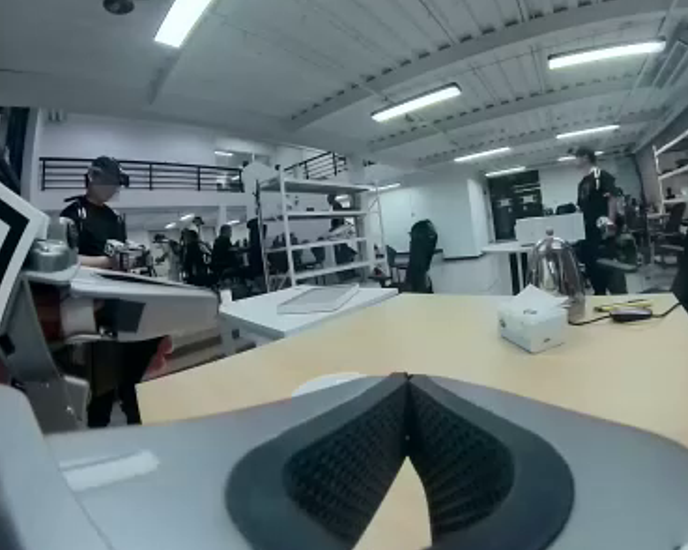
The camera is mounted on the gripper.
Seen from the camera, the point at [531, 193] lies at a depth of 401 cm.
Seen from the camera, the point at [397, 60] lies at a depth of 242 cm.
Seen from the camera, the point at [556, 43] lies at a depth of 176 cm.
